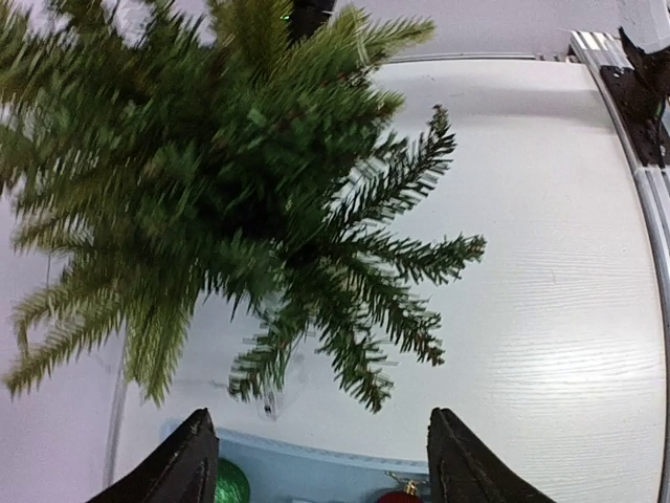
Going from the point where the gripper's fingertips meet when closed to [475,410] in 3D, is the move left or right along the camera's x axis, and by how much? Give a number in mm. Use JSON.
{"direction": "right", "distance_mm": 154}

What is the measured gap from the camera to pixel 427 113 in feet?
1.603

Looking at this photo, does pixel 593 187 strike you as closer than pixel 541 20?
Yes

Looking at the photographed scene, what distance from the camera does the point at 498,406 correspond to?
30.9 centimetres

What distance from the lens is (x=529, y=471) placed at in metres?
0.269

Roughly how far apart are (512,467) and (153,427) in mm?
446

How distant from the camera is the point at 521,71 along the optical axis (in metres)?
0.473

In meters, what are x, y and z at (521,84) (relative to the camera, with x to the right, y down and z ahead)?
(0.308, -0.252, 0.462)

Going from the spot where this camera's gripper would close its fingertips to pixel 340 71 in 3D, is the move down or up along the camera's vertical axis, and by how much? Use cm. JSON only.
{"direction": "up", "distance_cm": 12.6}

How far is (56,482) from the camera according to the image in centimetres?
32.6

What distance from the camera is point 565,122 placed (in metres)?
0.413

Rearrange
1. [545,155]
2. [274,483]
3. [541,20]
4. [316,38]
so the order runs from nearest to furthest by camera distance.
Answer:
1. [316,38]
2. [274,483]
3. [545,155]
4. [541,20]

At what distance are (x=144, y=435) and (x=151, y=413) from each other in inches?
1.39

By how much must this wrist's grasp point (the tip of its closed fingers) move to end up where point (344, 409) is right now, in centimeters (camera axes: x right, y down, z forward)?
(2.1, 12.3, 26.4)

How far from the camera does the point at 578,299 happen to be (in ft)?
1.061

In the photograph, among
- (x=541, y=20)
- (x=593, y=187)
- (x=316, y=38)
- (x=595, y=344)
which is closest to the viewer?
(x=316, y=38)

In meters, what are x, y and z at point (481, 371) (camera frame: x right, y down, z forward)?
(0.161, 0.131, 0.331)

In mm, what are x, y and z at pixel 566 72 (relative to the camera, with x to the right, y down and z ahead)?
(398, -284, 447)

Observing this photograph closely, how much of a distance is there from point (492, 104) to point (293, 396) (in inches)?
18.96

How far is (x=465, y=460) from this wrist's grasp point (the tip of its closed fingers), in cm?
4.2

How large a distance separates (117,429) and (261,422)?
25.4 cm

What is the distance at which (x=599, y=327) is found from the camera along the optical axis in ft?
0.994

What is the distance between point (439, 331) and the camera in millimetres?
362

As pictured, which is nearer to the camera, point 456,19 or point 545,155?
point 545,155

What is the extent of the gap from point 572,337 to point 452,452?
1.105 feet

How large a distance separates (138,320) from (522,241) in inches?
15.40

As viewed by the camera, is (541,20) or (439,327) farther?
(541,20)
